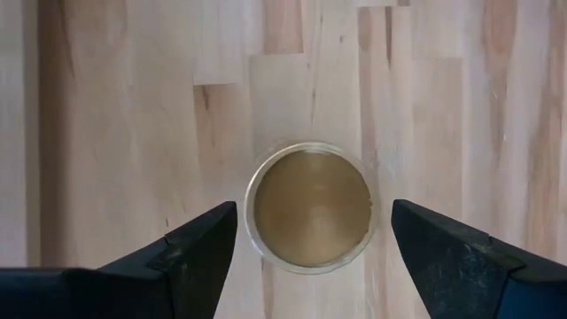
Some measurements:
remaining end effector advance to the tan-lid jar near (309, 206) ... 1.1 centimetres.
